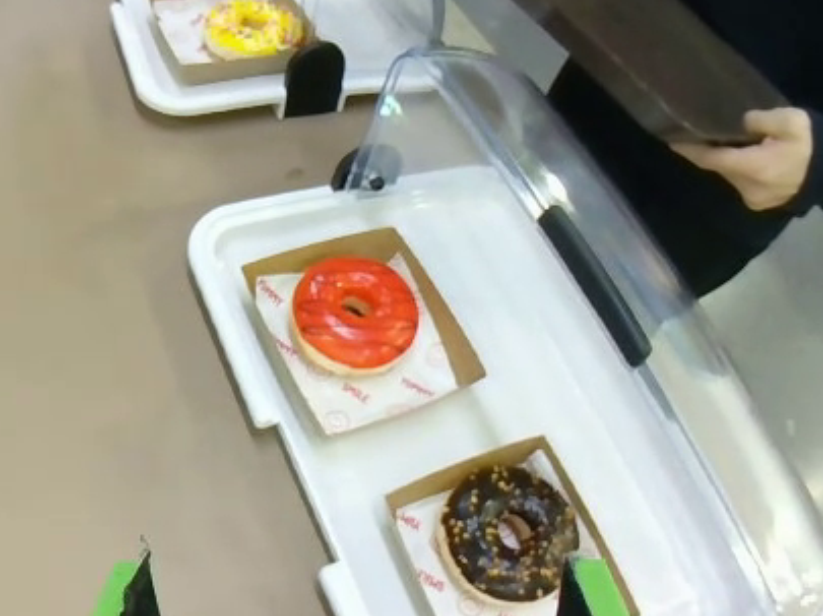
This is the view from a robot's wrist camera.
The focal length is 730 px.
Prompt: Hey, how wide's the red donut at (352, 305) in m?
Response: 0.087 metres

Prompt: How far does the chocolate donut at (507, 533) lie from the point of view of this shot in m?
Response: 0.448 metres

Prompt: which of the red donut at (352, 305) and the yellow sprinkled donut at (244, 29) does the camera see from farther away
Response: the yellow sprinkled donut

